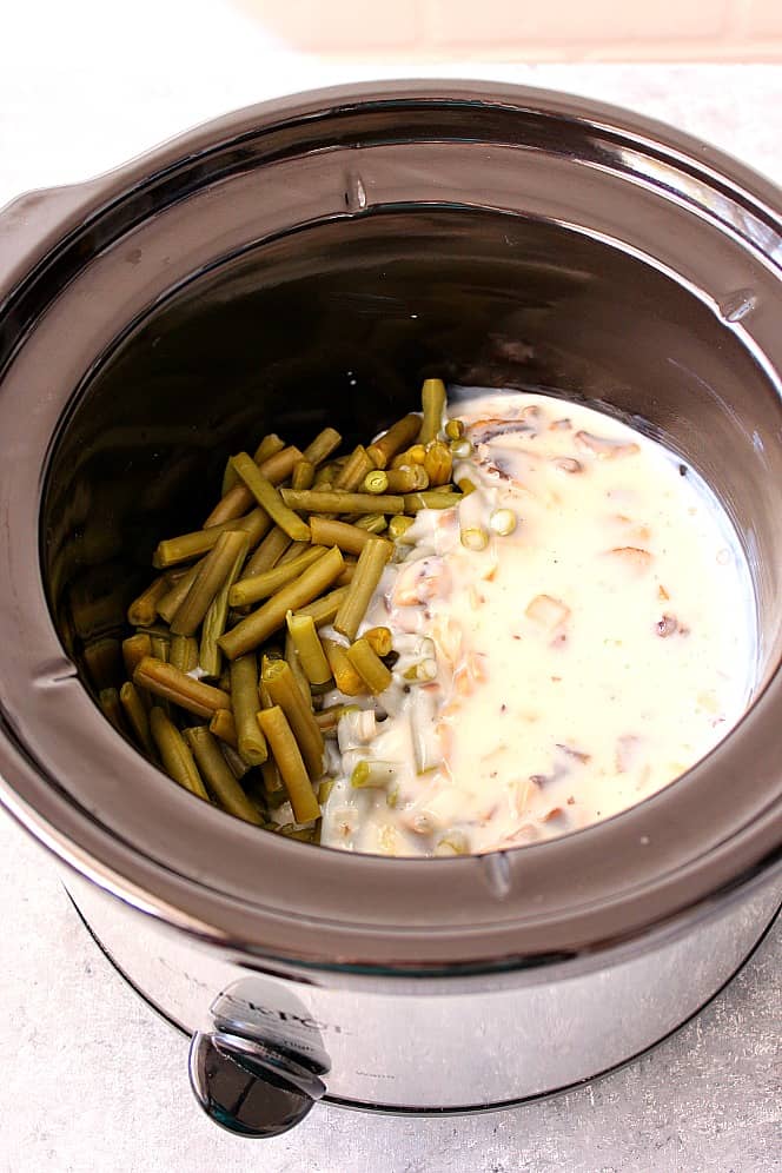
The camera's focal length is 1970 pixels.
Compute the depth of the pile of green beans in camera coordinates.
=> 598 mm.
distance from camera to the surface at (x=198, y=184)?
=> 590 mm.
In the actual world, the green bean at (x=219, y=618) is how far from the pile of green beans at (x=273, y=612)?
=> 18 mm.
Depth reading at the creamy white sauce?
=> 582 mm.
What's the distance to the green bean at (x=219, y=618) from the camera position?
=> 603 mm.
Camera distance of the surface at (x=393, y=455)?
=> 647 mm.
Next, the distance between the creamy white sauce at (x=548, y=640) and the surface at (x=401, y=784).
=> 63 mm.
